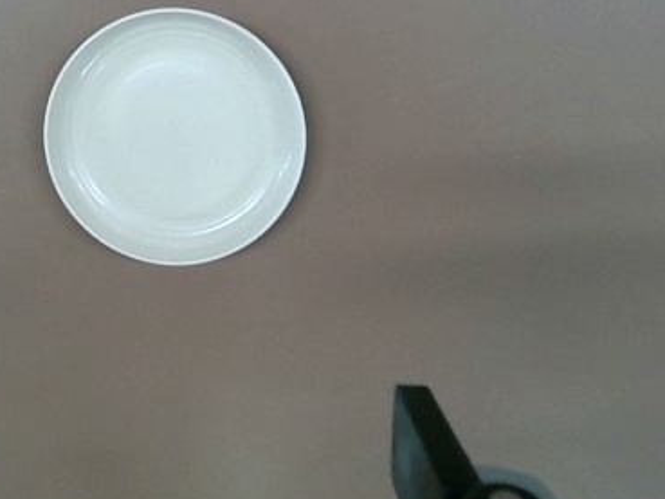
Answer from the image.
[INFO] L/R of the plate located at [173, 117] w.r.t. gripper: Left
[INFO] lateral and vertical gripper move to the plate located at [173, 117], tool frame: Left 0.037 metres, up 0.038 metres
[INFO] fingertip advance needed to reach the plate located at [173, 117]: 0.387 metres
